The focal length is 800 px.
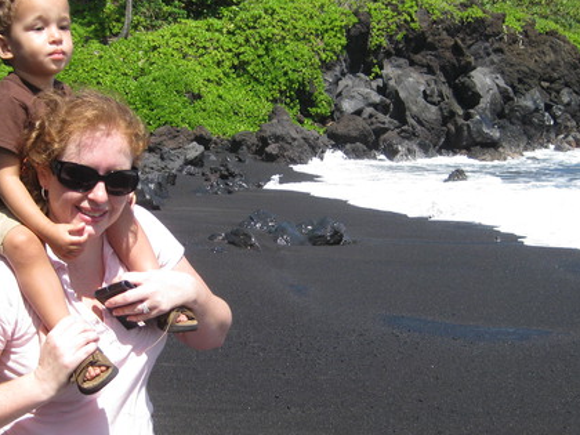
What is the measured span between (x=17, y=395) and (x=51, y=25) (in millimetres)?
1184

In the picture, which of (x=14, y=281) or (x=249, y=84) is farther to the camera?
(x=249, y=84)

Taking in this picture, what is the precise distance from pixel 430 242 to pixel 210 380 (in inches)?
178

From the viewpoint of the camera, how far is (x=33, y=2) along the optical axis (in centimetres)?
216

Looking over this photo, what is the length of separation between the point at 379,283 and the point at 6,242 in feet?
16.7

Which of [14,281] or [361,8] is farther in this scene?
[361,8]

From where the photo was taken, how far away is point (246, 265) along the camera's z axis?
273 inches

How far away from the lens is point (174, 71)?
61.4ft

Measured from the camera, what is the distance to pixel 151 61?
64.5 ft

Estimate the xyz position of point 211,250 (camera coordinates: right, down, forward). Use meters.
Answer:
(-0.72, 0.31, 7.43)

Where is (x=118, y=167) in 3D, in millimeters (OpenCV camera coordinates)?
(-339, -98, 1573)

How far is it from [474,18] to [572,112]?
4.49 m

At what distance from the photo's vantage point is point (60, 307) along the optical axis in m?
1.50

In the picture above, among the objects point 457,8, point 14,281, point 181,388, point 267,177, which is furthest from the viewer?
point 457,8

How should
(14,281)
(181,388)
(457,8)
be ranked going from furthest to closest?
1. (457,8)
2. (181,388)
3. (14,281)

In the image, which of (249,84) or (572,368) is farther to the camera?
(249,84)

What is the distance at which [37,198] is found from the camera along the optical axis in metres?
1.67

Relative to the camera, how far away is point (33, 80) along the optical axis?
2.19 meters

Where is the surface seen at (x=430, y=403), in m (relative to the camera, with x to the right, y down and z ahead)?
(0.72, 0.95, 4.13)

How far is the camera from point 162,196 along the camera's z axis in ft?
35.4

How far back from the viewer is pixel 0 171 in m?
1.86

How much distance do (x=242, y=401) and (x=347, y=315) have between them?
168cm

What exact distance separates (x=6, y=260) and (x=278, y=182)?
469 inches
